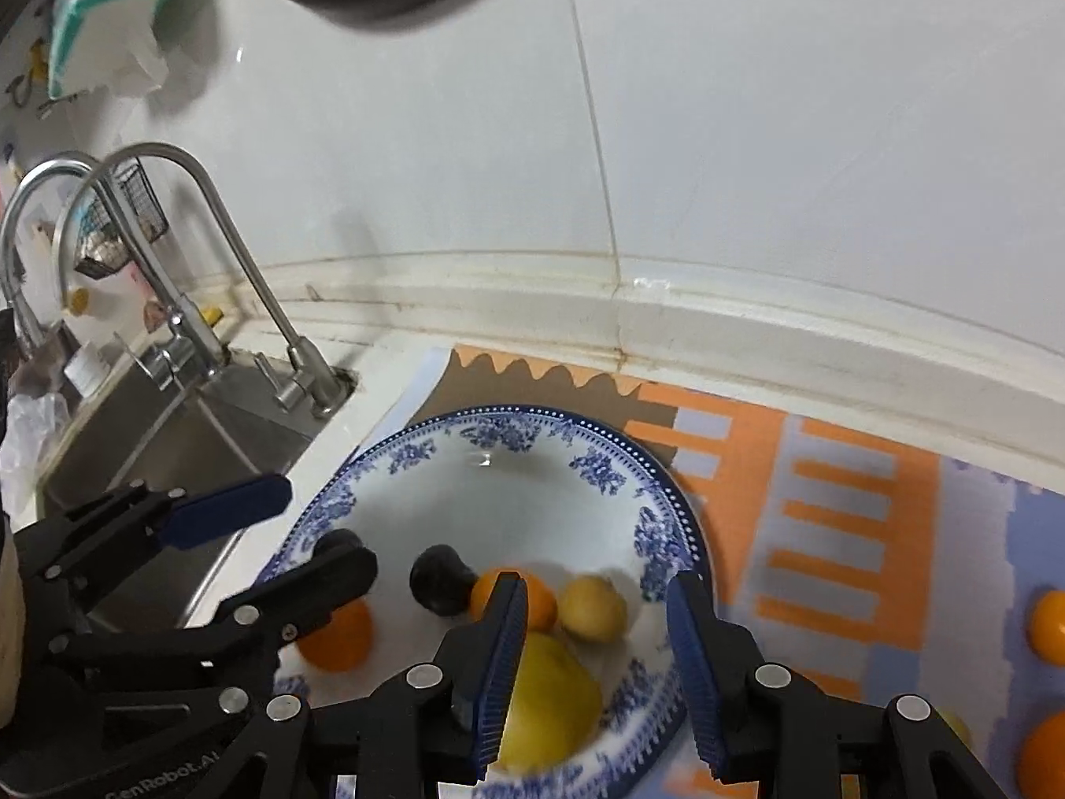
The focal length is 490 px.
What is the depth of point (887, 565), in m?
0.18
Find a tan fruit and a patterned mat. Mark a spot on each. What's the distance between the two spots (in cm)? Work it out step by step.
Tan fruit: pixel (593, 606), depth ≈ 16.9 cm
Patterned mat: pixel (849, 510), depth ≈ 20.0 cm
Offset across the image ≈ 12.0 cm
Depth offset = 20.0 - 16.9 = 3.1 cm
Straight-line distance = √(offset across the image² + depth offset²) = √(12.0² + 3.1²) = 12.4 cm
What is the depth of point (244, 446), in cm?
33.6
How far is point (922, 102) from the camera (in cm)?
12.3
